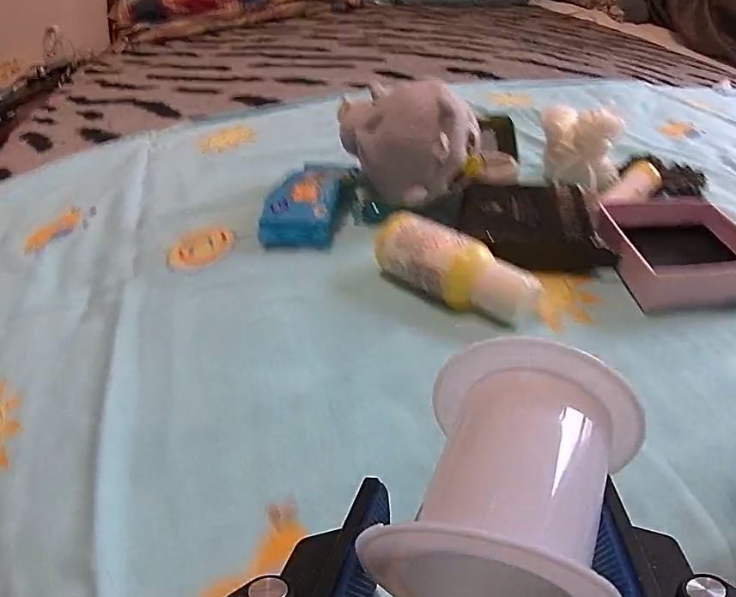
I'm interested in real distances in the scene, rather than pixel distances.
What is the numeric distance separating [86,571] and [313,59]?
80.1cm

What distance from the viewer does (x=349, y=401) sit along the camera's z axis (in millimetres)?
197

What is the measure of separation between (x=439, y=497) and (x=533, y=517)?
1.9 centimetres

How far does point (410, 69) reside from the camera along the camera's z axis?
2.186 feet

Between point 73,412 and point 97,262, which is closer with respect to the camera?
point 73,412

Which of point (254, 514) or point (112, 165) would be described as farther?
point (112, 165)

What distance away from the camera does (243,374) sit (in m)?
0.214

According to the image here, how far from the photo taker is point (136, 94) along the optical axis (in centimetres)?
76.7

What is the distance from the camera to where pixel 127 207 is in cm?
37.4

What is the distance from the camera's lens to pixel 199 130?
1.686ft

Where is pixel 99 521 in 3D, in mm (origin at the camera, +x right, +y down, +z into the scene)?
(-100, 74, 160)

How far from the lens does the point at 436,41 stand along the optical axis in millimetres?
861

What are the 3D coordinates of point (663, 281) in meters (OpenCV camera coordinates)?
(0.133, -0.010, 0.215)

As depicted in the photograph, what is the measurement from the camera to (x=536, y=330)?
222 millimetres

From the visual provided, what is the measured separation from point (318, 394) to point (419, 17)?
122.2 cm

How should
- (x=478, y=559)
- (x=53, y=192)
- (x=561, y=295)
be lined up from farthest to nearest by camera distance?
(x=53, y=192)
(x=561, y=295)
(x=478, y=559)

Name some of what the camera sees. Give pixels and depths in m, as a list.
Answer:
- smooth white flanged plastic spool (519,484): 0.082 m

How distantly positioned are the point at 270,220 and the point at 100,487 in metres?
0.167
